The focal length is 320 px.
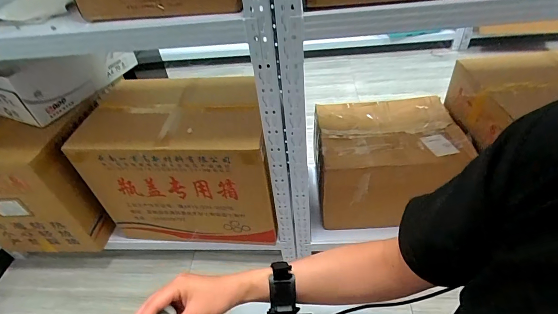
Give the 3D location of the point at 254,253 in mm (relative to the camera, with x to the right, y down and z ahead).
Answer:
(-101, 399, 1328)

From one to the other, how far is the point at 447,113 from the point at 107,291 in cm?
146.1

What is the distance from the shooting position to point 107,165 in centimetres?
103.0

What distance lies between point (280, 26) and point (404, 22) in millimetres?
255

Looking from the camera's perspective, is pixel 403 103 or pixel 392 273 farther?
pixel 403 103

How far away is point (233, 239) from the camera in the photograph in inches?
47.67

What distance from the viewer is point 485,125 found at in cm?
100.1

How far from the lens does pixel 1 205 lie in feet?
3.651

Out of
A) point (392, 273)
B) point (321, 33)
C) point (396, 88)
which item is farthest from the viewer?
point (396, 88)

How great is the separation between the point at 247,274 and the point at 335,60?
2.377 metres

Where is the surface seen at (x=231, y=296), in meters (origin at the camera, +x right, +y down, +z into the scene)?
(-0.062, 0.185, 0.428)

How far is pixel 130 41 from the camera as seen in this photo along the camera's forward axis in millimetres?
886

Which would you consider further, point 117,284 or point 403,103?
point 117,284

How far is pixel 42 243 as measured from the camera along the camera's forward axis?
1.271m

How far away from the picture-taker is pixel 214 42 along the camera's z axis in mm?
773

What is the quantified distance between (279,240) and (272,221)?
4.76 inches

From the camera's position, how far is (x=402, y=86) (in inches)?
83.59

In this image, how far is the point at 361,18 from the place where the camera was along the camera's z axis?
625mm

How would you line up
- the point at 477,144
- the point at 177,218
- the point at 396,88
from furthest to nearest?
the point at 396,88 → the point at 177,218 → the point at 477,144

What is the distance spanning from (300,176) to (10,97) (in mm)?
1004

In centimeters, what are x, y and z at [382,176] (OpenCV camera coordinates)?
(32.0, 6.1, 99.3)

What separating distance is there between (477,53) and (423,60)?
0.390 meters

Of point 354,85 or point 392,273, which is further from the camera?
point 354,85
